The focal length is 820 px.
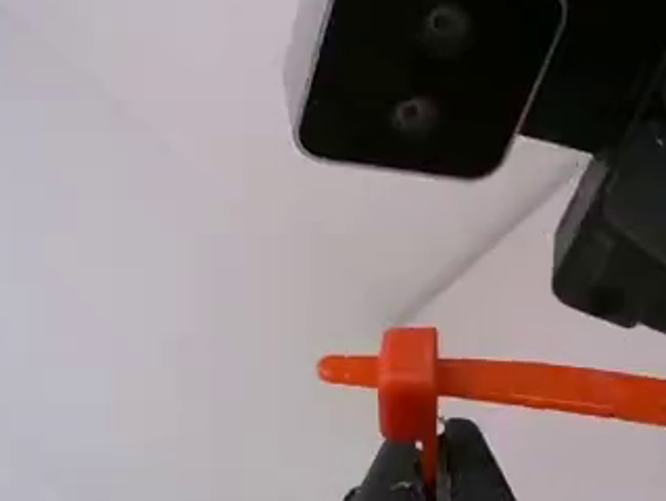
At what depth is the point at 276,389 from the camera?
0.790 m

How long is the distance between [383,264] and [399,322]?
0.286 feet

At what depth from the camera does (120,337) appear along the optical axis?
2.270 feet

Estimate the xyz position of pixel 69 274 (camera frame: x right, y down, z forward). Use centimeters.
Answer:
(-21.4, 1.8, 70.2)

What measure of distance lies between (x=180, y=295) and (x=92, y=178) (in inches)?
5.78

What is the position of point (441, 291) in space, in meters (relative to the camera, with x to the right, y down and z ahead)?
(0.140, 0.052, 1.047)

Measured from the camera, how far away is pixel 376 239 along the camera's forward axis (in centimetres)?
101.9

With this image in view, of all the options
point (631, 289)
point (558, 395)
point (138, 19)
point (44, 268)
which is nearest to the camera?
point (558, 395)

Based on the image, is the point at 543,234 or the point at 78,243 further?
the point at 543,234

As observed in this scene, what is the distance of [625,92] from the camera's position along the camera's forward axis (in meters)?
0.161

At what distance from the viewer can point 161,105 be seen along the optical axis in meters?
0.954

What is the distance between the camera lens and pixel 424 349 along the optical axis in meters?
0.083

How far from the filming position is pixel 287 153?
97.2cm

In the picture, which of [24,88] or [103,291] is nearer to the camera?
[103,291]

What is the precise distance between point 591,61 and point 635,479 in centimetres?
49.5

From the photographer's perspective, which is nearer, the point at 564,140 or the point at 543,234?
the point at 564,140

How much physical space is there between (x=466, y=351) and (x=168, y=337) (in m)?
0.329

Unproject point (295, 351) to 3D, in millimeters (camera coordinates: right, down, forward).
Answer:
(-36, 102, 853)

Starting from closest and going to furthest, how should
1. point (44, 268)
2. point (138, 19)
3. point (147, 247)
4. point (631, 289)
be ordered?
point (631, 289), point (44, 268), point (147, 247), point (138, 19)

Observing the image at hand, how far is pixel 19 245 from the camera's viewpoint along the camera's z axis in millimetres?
684

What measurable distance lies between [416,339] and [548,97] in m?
0.096

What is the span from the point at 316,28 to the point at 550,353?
0.677 metres

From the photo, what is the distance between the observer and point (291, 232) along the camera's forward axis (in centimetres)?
102.0
